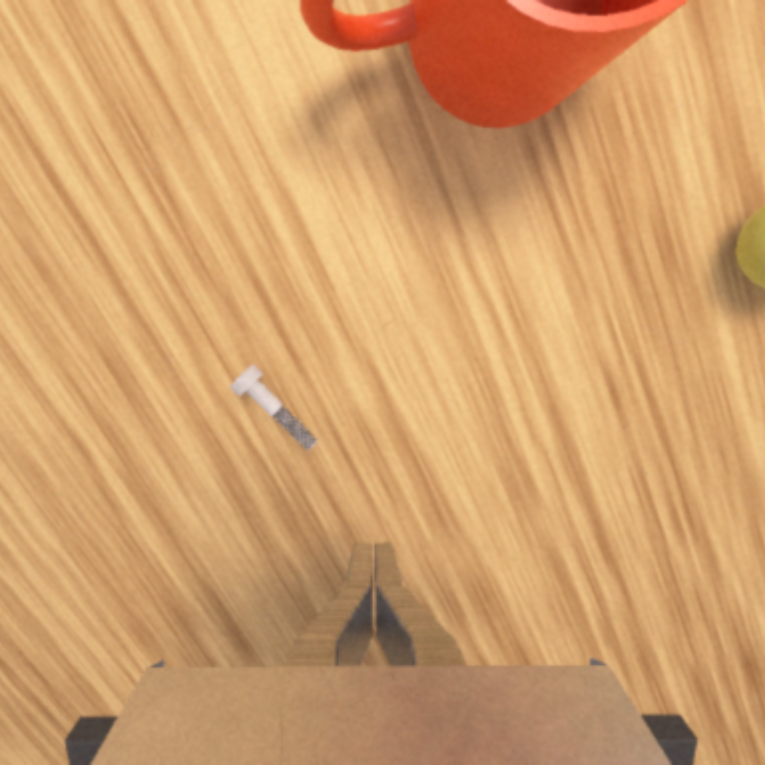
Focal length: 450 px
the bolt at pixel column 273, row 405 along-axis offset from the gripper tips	62mm.
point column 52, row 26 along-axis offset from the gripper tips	64mm.
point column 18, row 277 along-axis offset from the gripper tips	70mm.
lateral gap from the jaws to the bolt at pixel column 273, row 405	Left by 45mm.
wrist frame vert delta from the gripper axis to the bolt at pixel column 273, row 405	Up by 41mm.
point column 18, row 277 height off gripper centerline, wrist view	Up by 98mm.
